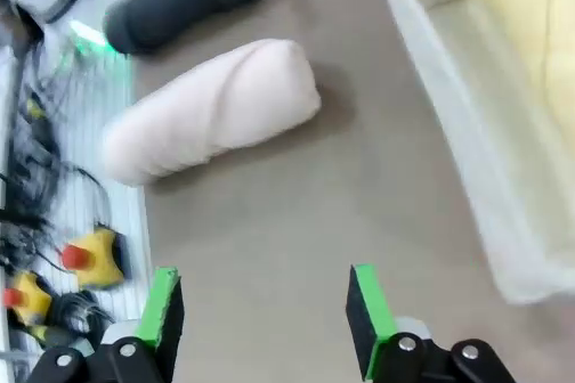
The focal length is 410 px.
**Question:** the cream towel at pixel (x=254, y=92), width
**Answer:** Around 0.078m

